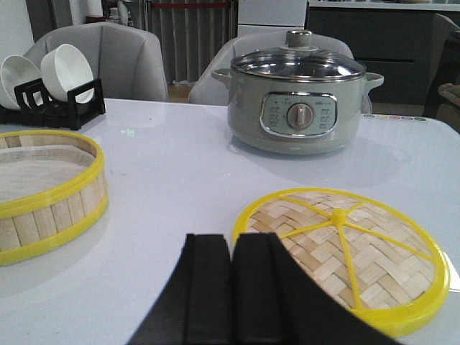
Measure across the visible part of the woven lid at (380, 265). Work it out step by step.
Physical span: about 21.6 cm
Edge pixels: (269, 195), (441, 304)
Span in pixels = sqrt((441 - 269)^2 + (304 - 195)^2) = 204 px
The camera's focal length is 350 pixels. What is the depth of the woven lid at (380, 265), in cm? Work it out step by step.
Distance = focal length * physical span / span in pixels = 350 * 21.6 / 204 = 37.1 cm
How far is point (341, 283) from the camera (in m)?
0.315
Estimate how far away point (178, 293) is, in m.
0.084
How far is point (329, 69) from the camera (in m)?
0.609
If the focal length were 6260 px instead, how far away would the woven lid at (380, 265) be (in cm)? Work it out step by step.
Distance = focal length * physical span / span in pixels = 6260 * 21.6 / 204 = 662.8 cm
